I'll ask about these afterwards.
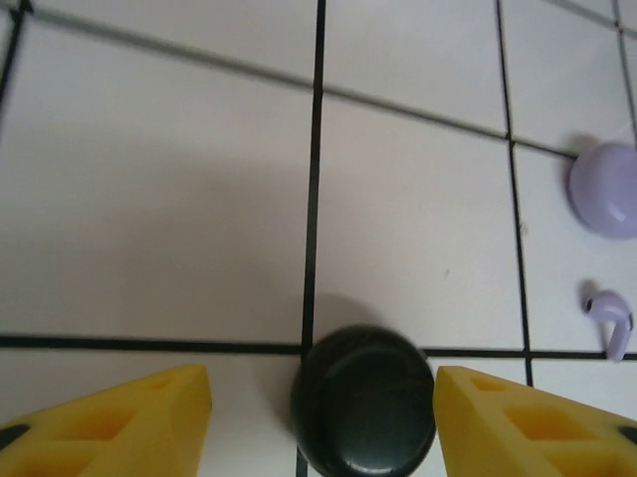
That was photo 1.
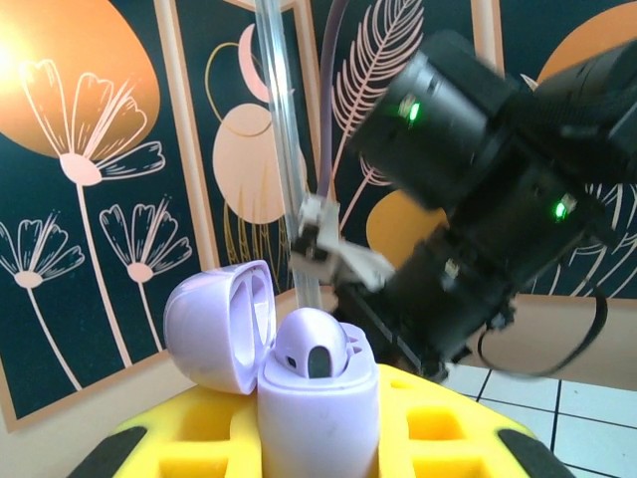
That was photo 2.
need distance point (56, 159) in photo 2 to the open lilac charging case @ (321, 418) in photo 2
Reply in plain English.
The distance is about 59.6 cm.
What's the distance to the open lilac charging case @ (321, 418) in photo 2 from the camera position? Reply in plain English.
5.8 cm or so.
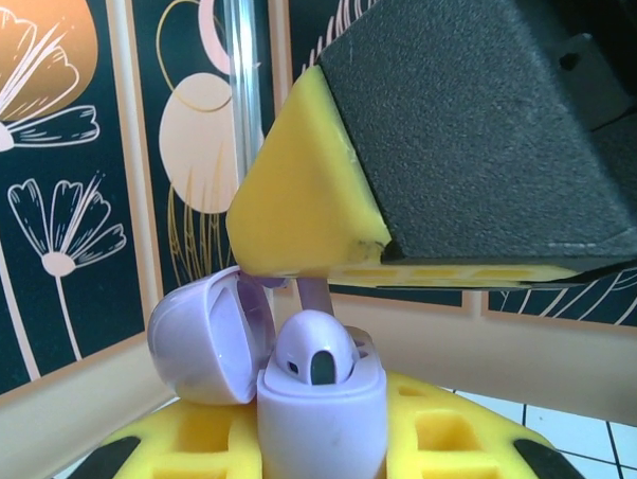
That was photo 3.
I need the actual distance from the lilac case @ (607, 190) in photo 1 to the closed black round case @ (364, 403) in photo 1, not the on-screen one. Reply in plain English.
My estimate is 15.3 cm.
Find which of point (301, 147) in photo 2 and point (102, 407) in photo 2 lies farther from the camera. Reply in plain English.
Point (301, 147) in photo 2.
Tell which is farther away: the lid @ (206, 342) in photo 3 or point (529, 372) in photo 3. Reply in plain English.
Point (529, 372) in photo 3 is further away.
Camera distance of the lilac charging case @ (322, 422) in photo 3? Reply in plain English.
It's 5.8 cm away.
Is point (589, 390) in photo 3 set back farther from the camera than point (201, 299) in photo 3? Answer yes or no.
yes
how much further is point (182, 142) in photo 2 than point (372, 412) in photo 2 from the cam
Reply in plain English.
The gap is 62.3 cm.
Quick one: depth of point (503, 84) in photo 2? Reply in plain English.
The depth is 18.4 cm.
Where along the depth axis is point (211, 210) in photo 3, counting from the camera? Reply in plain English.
It's 77.7 cm away.
